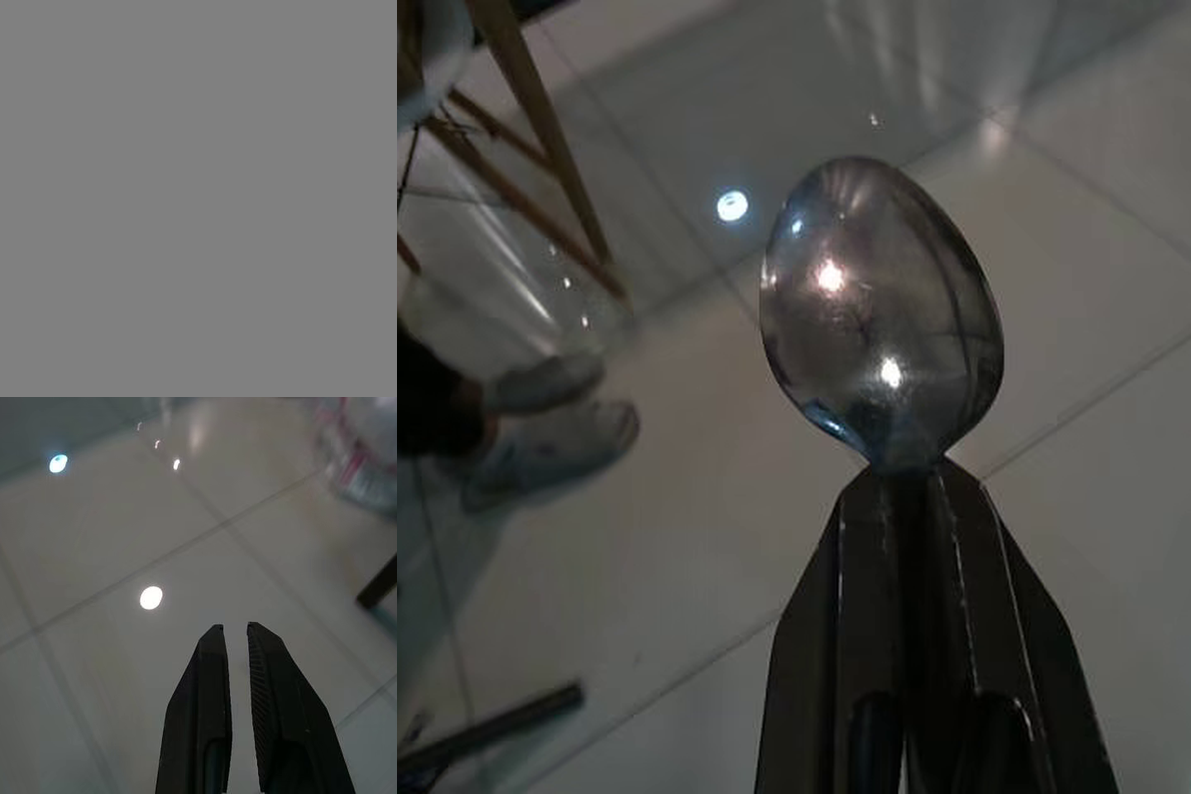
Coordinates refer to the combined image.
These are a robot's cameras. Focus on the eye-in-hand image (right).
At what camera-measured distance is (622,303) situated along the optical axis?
1.163 metres

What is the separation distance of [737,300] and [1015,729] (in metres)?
1.054

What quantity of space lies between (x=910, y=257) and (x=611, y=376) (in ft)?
3.343

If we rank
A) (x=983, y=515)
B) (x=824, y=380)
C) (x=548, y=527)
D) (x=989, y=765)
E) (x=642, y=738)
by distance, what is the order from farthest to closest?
(x=548, y=527)
(x=642, y=738)
(x=824, y=380)
(x=983, y=515)
(x=989, y=765)

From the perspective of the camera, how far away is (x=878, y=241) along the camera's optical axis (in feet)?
0.358

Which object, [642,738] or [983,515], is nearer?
[983,515]

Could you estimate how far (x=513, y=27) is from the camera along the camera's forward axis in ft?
3.200

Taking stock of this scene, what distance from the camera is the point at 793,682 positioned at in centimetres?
7.0

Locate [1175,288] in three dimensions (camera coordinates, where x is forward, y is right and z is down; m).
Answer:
(0.876, 0.520, -0.148)

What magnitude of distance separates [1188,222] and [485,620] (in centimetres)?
111.9

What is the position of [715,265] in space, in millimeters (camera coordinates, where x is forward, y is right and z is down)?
(1151, -131, -222)

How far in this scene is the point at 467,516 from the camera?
102.1cm

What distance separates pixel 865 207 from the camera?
11.3 centimetres

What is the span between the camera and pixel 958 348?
10.2 centimetres

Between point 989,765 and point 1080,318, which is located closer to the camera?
point 989,765

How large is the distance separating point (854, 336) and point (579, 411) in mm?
969

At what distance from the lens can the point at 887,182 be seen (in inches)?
4.61
